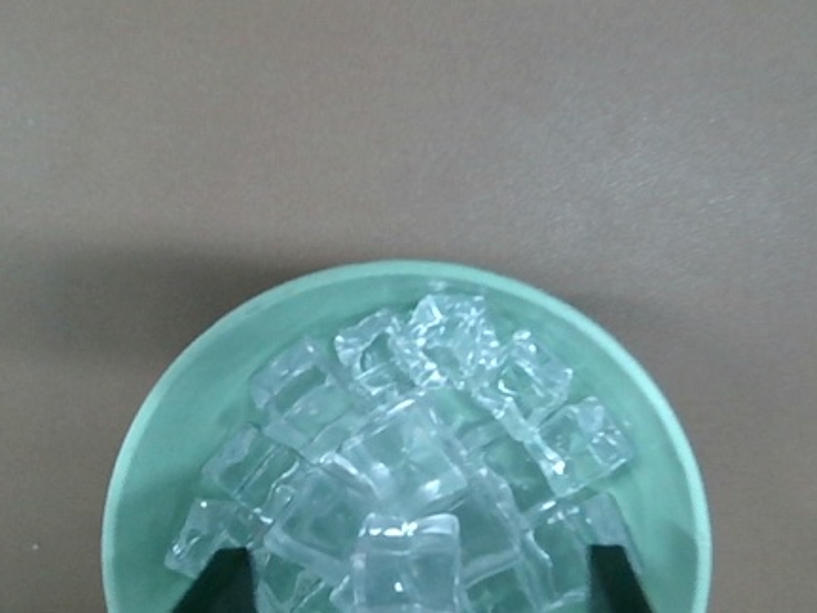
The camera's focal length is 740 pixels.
If the gripper's fingertips can go 100 millimeters, is the pale green bowl at [654, 418] too far away to reach in a straight line?
No
which way does the ice at [427, 439] need to move to get to the pale green bowl at [654, 418]? left or right?
right
